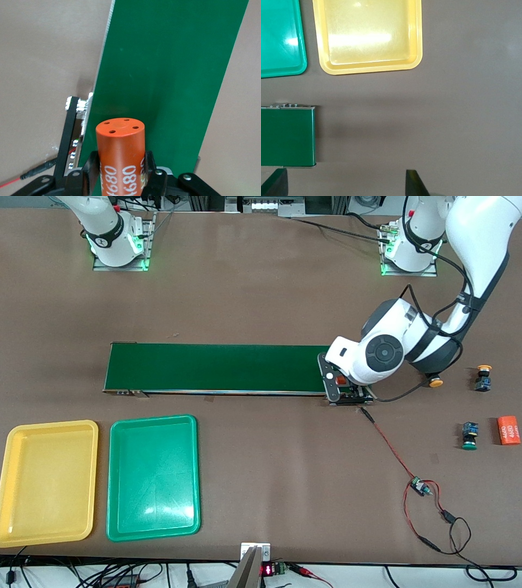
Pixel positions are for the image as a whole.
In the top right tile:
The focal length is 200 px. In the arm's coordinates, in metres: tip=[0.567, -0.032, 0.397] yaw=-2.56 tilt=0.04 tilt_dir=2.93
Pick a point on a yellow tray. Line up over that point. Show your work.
Yellow tray: at (366, 22)
Spot straight below the gripper: (352, 101)
Offset right in the image ≈ 0.041 m
Offset up in the image ≈ 0.208 m
Image right, in the arm's axes = (cos(yaw), sin(yaw)) = (cos(-2.56), sin(-2.56)) = (-0.836, -0.549)
Image up, in the arm's axes = (-sin(yaw), cos(yaw)) = (0.549, -0.836)
Move = offset right × image right + offset up × image up = 0.041 × (-0.836, -0.549) + 0.208 × (0.549, -0.836) = (0.080, -0.196) m
Goal = tip + move = (0.567, -0.032) + (0.080, -0.196) = (0.647, -0.228) m
Length of the move = √(0.080² + (-0.196)²) = 0.212 m
Lined up already (within 0.02 m)? 0.212 ≥ 0.02, so no
